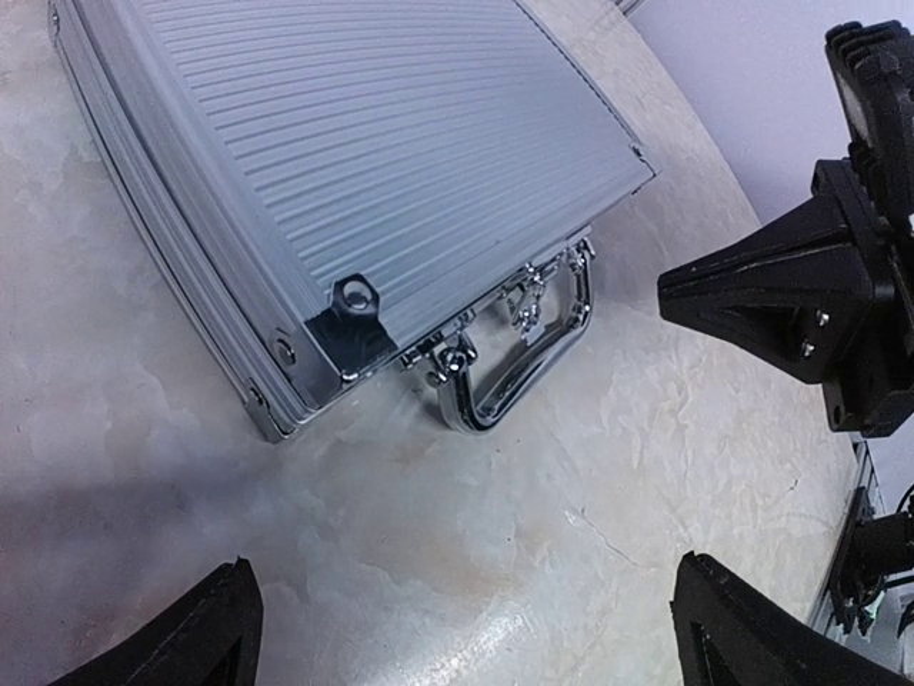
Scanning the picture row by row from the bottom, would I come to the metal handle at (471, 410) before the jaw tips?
No.
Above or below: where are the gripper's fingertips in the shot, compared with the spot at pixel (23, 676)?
Above.
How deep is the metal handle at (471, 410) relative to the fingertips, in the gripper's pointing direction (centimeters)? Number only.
8.7
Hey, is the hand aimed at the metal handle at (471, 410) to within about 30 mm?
Yes.
